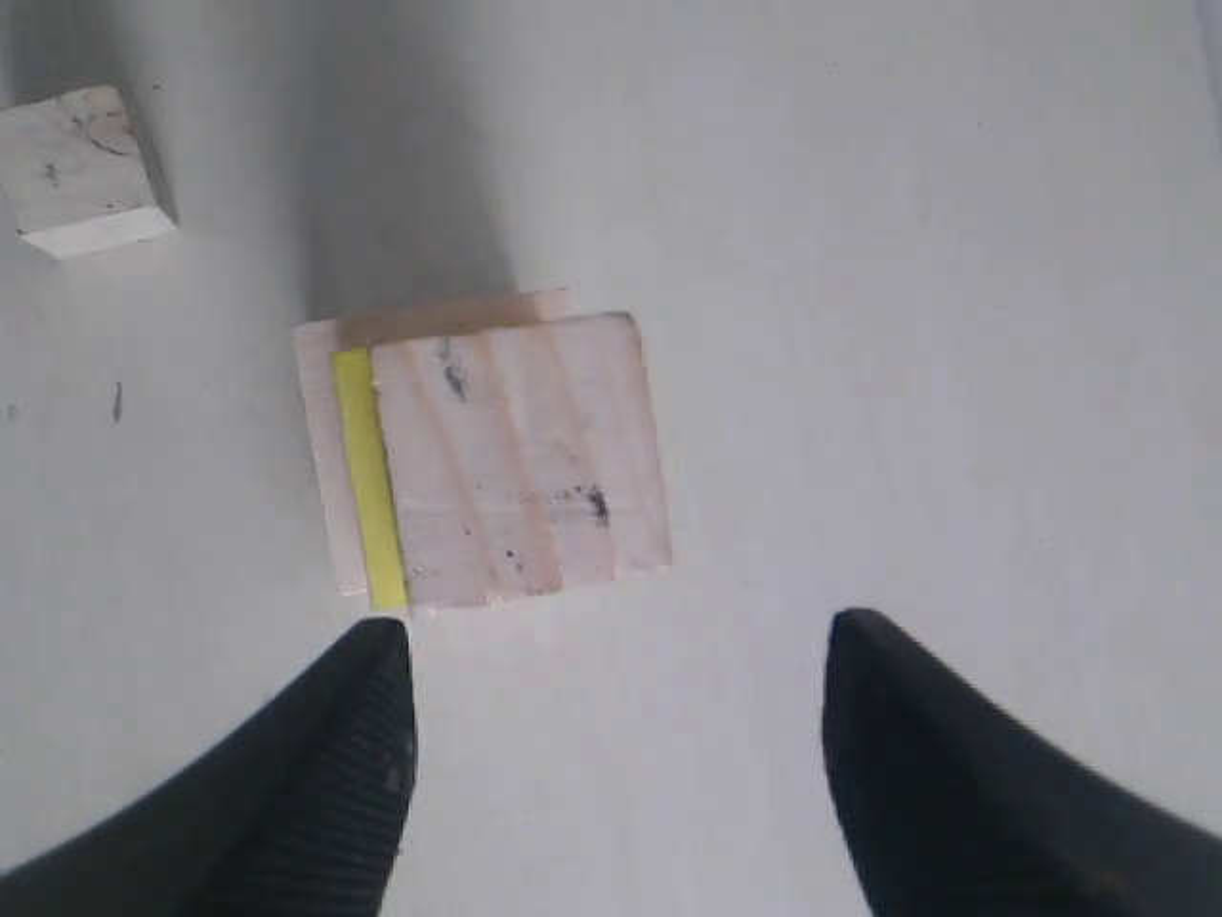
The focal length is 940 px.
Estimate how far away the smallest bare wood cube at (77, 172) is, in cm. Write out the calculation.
Physical span ≈ 5.2 cm
Opposite edges: (57, 97), (99, 250)
Span in pixels = √((99 − 57)² + (250 − 97)²) = 159 px
Distance from the camera = focal length × physical span ÷ span in pixels = 940 × 5.2 ÷ 159 = 30.7 cm
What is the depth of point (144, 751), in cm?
33.7
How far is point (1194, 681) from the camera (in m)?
0.445
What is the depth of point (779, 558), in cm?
39.8
